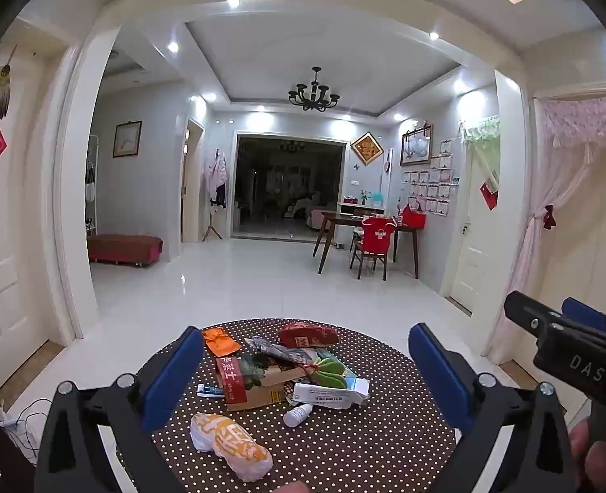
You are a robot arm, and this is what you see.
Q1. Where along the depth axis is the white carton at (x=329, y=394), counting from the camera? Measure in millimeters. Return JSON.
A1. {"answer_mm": 340}

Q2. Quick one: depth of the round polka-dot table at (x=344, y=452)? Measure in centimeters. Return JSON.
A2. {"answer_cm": 25.3}

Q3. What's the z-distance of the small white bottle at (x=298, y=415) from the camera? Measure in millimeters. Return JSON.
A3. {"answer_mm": 310}

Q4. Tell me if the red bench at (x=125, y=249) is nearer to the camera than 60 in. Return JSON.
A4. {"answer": false}

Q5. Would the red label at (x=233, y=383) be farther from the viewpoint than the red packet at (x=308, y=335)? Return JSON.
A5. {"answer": false}

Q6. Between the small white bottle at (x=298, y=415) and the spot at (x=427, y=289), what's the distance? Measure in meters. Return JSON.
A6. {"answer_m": 3.143}

